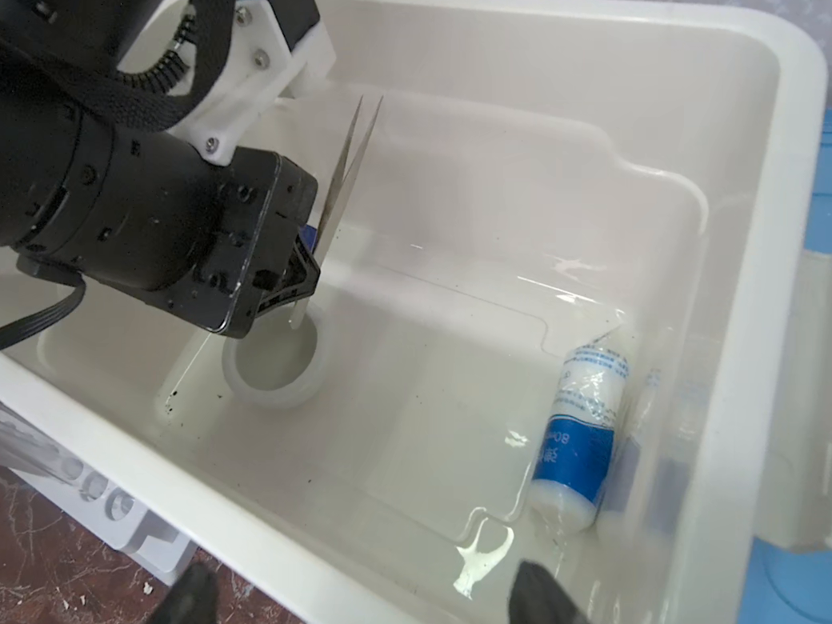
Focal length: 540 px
If the camera rolled a half turn around its lens axis, which side of the image would the white tub at (587,176) be on, left or right?
left

In a 1x2 grid whose cells are indexed by increasing x, which cell contains the white tub at (587,176), column 0 or column 1?
column 1

